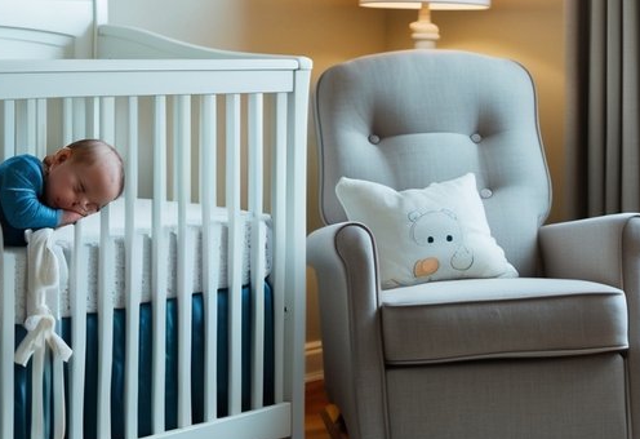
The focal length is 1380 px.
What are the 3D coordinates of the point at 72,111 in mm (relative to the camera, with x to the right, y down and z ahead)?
(-461, -201, 2555)

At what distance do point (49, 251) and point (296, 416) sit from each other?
2.60ft

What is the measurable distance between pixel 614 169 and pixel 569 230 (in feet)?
1.64

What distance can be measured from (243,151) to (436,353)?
1294 mm

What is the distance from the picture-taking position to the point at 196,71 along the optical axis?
8.62ft

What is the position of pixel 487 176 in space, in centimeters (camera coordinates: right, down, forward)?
(40, -11, 338)

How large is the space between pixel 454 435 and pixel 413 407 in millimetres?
103

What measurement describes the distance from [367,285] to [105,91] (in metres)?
0.66

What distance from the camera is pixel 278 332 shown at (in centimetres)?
295

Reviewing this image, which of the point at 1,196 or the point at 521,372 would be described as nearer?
the point at 1,196

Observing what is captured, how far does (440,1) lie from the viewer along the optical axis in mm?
3669

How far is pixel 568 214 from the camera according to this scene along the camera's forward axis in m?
3.74

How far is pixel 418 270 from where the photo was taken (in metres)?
3.05

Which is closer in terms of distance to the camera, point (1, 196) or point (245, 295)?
point (1, 196)

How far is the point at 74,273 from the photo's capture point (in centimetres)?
247

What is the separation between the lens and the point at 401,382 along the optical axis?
2.76 meters

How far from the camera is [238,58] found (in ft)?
8.98

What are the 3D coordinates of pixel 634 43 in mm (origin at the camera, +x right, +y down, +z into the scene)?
(796, -448, 3536)

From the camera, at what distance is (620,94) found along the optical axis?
3.60m

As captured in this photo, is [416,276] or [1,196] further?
[416,276]

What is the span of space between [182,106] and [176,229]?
242 mm
